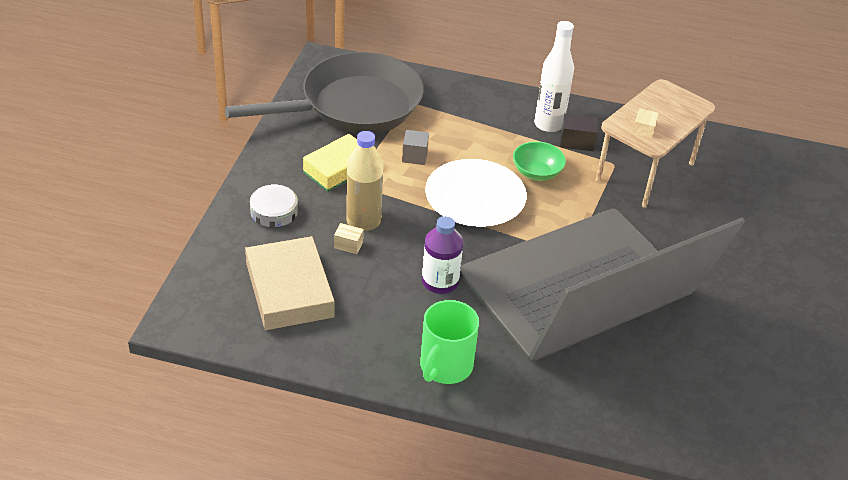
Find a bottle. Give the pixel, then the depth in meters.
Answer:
(442,257), 1.880 meters

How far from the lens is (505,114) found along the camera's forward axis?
2312 millimetres

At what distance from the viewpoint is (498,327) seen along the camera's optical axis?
1.893 metres

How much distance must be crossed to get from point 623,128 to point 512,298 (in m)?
0.400

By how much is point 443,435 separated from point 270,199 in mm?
990

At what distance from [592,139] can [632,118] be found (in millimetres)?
137

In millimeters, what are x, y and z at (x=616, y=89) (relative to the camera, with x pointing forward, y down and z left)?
(3869, -511, -653)

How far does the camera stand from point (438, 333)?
1.838m

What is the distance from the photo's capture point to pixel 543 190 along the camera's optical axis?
2.149 m

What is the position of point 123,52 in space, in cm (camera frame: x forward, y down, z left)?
(386.1, -63.5, 101.8)

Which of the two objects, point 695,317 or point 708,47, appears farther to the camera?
point 708,47

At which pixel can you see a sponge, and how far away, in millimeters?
(330, 163), 2111 millimeters

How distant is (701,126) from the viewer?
2.162 metres

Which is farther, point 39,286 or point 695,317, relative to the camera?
point 39,286

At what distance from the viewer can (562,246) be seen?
202.5 cm

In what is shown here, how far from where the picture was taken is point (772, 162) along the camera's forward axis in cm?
224.9

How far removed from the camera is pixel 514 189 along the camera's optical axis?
2125 mm

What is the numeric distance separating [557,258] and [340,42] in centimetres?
175.8
